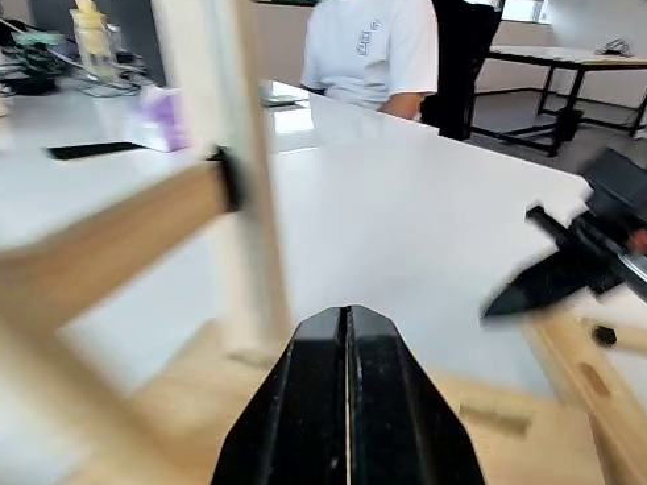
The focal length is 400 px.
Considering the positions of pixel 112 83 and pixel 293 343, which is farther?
pixel 112 83

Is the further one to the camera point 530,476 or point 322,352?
point 530,476

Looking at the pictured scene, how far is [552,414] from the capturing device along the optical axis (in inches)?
7.96

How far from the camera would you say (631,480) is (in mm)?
189

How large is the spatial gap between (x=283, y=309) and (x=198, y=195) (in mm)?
91

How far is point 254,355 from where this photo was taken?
0.795 feet

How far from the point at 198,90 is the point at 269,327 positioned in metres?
0.128

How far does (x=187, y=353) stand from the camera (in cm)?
25.7

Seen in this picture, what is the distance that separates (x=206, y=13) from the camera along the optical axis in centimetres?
16.5

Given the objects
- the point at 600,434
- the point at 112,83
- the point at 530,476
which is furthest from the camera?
the point at 112,83

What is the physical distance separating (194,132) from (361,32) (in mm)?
1171

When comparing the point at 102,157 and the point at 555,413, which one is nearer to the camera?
the point at 555,413

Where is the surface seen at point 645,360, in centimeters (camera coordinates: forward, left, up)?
(28.0, -23.6, -8.6)

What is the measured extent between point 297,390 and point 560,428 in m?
0.196

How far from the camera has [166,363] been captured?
0.845 ft

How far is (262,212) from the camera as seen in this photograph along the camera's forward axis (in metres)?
0.201

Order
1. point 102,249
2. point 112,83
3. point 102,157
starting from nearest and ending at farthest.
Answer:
1. point 102,249
2. point 102,157
3. point 112,83

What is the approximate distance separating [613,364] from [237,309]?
0.874 ft

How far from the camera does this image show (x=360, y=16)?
1206mm

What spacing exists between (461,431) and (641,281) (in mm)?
218

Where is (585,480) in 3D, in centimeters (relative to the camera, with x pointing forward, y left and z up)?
(17.0, -12.1, -10.9)

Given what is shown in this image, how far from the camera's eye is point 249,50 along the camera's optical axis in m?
0.175

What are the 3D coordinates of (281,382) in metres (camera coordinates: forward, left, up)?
(0.066, 0.007, -0.024)
